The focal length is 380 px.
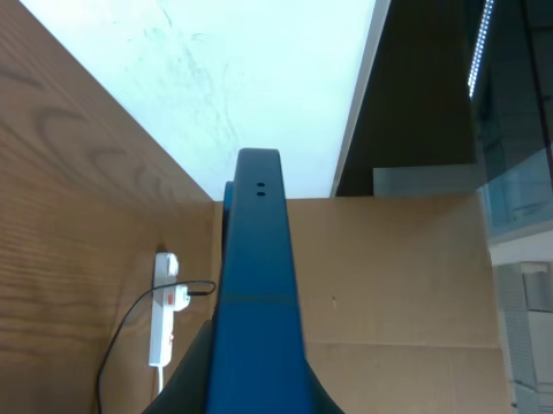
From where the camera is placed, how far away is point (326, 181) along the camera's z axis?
3.240ft

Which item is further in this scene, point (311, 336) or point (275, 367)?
point (311, 336)

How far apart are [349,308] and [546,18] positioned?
227.7 cm

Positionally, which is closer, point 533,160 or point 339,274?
point 339,274

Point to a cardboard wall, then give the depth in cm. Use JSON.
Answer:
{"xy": [395, 276], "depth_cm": 103.7}

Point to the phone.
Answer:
[258, 286]

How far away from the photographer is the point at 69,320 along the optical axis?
1.412 ft

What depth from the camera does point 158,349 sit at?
65.8 centimetres

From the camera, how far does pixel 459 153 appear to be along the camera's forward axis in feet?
3.405

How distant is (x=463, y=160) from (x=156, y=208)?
2.703ft

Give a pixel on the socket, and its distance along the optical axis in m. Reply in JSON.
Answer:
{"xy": [164, 329], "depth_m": 0.672}

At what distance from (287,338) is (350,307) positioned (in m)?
1.023

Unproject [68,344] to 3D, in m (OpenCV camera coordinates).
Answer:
(-0.249, 0.165, 0.427)

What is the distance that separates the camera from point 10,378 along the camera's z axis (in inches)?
13.27

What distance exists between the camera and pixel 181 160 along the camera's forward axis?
2.676 feet

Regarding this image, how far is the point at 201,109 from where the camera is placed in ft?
1.951

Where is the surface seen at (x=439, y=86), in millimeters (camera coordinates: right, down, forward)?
(456, -339, 1088)

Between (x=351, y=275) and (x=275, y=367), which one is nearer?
(x=275, y=367)

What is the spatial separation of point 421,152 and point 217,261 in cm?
66.8

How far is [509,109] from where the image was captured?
2843 millimetres
